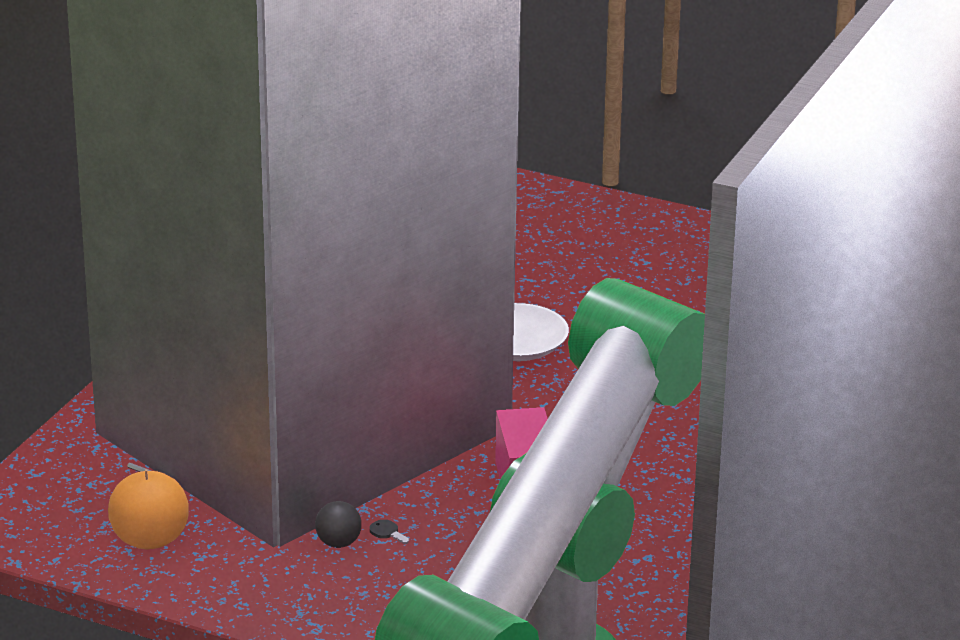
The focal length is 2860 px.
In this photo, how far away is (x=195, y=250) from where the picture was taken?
263.3 centimetres

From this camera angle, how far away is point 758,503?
2.39 meters

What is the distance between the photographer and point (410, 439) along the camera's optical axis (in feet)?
9.16

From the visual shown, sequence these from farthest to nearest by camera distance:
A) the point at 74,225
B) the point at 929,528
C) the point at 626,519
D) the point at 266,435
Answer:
1. the point at 74,225
2. the point at 929,528
3. the point at 266,435
4. the point at 626,519

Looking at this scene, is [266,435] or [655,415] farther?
[655,415]

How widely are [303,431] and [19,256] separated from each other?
6.703 feet

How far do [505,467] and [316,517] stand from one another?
198mm

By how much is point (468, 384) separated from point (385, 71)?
1.283 feet

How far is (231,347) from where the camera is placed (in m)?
2.65

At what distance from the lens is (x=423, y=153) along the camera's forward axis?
8.687 feet

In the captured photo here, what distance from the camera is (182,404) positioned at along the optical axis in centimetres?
274.4

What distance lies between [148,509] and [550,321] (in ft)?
1.89

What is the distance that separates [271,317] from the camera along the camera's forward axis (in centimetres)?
259.0

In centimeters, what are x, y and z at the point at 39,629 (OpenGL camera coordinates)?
(-57.9, -40.7, -375.6)

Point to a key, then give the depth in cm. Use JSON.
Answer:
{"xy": [386, 530], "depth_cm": 273.4}

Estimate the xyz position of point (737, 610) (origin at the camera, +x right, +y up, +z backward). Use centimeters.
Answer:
(21.7, -24.4, -240.4)

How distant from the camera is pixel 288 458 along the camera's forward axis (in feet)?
8.78

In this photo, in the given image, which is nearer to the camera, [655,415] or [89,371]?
[655,415]
